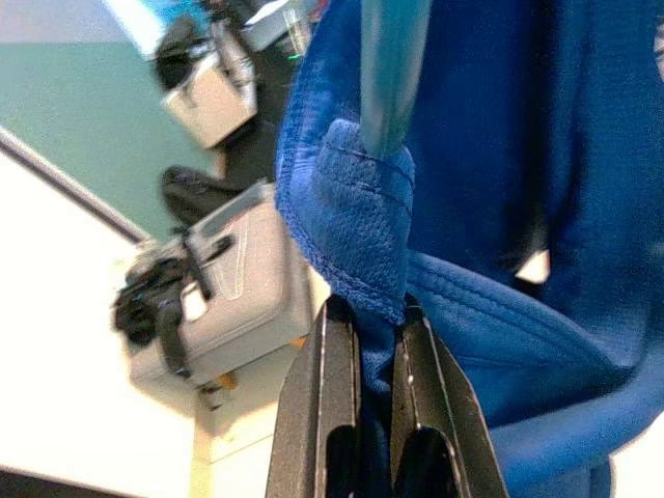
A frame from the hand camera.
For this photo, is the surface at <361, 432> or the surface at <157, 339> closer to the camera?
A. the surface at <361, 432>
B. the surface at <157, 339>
A. the surface at <361, 432>
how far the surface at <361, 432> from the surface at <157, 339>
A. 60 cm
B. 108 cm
B. 108 cm
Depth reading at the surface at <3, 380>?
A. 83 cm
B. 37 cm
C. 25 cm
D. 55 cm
A. 83 cm
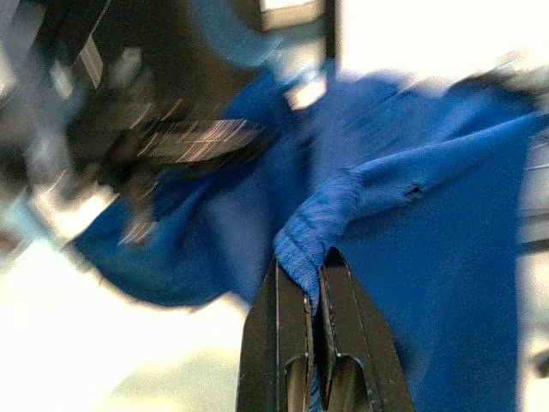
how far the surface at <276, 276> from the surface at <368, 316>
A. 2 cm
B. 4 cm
A. 2 cm
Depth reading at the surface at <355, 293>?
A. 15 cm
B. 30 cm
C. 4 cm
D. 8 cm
D. 8 cm
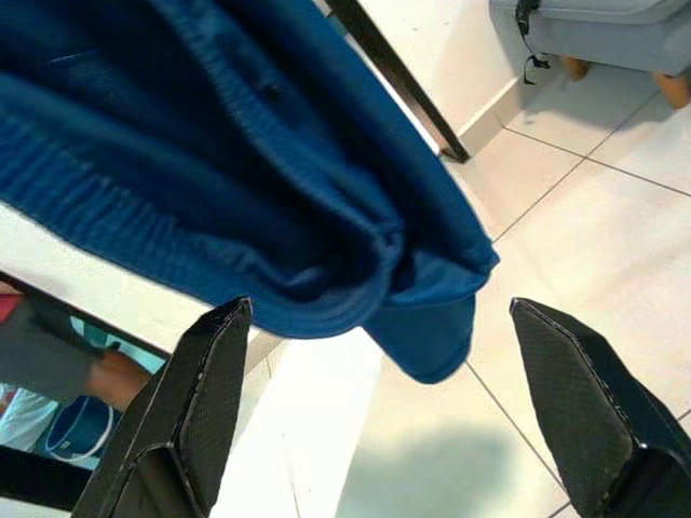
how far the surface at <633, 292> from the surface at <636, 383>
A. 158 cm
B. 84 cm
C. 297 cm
B. 84 cm
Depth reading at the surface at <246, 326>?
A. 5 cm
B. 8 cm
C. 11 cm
C. 11 cm
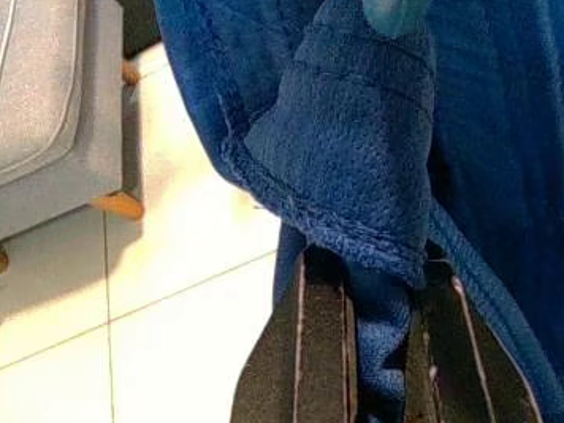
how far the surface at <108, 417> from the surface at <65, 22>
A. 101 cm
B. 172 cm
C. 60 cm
C. 60 cm
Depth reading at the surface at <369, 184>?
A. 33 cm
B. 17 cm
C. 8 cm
C. 8 cm
